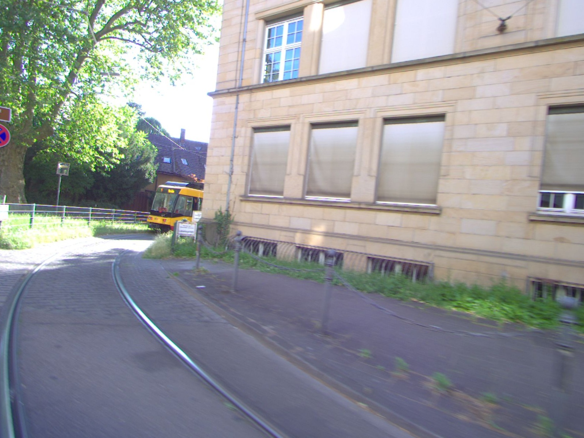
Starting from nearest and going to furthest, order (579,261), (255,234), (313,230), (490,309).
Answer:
(490,309) → (579,261) → (313,230) → (255,234)

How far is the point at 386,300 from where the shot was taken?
6924 mm

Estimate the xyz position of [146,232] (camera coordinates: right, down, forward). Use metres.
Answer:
(-8.66, 0.79, 21.26)

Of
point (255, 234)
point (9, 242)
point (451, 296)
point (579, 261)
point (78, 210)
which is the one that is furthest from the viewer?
point (78, 210)

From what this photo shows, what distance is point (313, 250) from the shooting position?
11453 millimetres

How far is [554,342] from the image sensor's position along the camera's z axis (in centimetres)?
524

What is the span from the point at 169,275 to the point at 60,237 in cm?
717

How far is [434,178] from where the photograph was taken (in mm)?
10305

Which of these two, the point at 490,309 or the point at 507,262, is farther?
the point at 507,262

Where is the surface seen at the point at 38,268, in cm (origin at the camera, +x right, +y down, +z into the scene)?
(-516, 98, 720)

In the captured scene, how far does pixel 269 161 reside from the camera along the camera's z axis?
13.4 metres

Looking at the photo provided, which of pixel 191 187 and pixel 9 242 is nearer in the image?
pixel 9 242

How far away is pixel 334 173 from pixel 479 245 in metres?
4.79

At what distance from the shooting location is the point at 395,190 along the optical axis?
10855mm

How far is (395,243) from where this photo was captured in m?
10.4

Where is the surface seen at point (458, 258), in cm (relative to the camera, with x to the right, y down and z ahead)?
(436, 100, 953)

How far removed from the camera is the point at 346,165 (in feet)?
38.5

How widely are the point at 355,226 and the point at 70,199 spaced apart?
21395 mm

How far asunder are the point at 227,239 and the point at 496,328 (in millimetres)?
9748

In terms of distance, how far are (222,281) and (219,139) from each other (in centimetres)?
867

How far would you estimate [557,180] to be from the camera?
882cm

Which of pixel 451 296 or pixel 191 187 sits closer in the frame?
pixel 451 296

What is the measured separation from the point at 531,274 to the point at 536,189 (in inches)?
77.8
